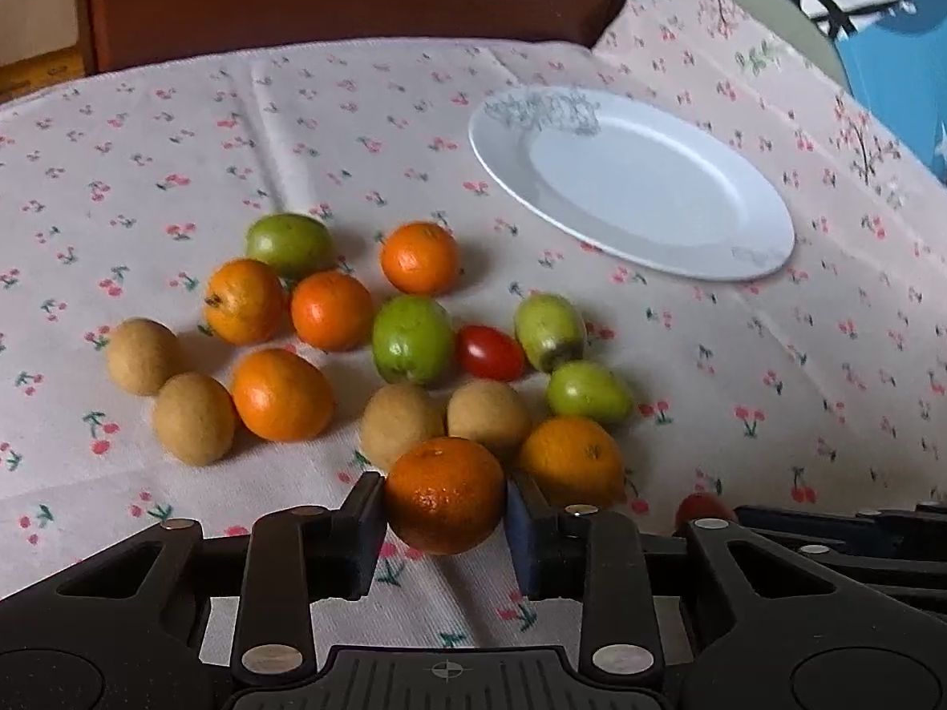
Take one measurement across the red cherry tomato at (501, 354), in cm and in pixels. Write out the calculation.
Actual size ≈ 2.5 cm
Endpoints: (457, 347), (526, 359)
Size in the image = √((526 − 457)² + (359 − 347)²) = 70 px
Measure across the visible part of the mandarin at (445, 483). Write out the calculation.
Actual size ≈ 2.9 cm
Endpoints: (445, 437), (445, 554)
Size in the image = 554 − 437 = 117 px
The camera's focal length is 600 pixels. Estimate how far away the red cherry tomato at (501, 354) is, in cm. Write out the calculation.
Depth = focal length × actual size ÷ size in the image = 600 × 2.5 ÷ 70 = 21.4 cm
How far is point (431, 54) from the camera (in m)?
0.42
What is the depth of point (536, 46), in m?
0.46
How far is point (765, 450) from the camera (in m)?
0.21
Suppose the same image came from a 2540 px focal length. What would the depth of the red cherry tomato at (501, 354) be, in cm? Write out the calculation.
Depth = focal length × actual size ÷ size in the image = 2540 × 2.5 ÷ 70 = 90.7 cm
